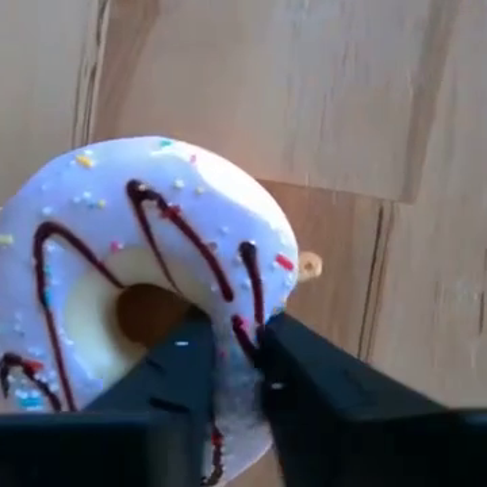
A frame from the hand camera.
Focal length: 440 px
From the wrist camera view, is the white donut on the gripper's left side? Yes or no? Yes
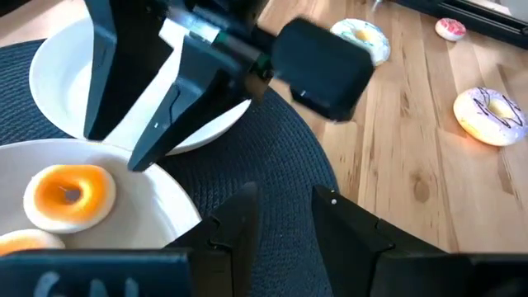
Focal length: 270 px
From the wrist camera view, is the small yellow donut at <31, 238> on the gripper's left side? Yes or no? Yes
